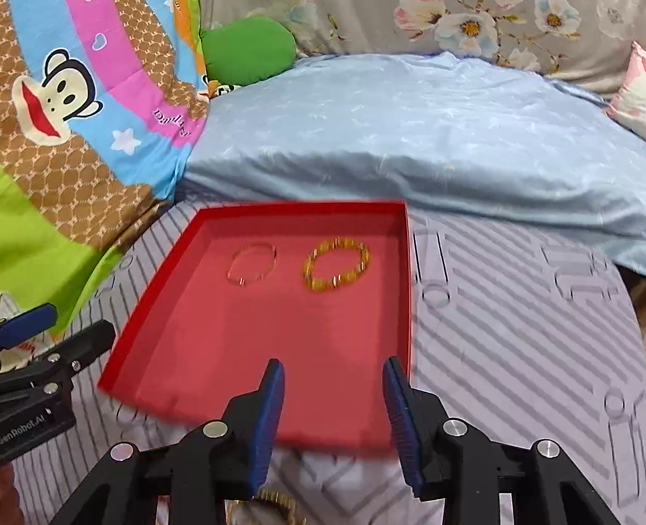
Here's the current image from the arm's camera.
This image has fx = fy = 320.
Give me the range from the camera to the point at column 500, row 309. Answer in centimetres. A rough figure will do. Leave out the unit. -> 26
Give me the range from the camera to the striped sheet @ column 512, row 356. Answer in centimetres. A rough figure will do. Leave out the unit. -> 22
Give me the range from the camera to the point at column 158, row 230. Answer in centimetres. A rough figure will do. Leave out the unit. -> 43
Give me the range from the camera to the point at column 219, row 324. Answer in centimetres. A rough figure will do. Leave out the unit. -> 29
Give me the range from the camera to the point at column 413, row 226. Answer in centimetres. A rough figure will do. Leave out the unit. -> 36
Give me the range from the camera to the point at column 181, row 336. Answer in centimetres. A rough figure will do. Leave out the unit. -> 29
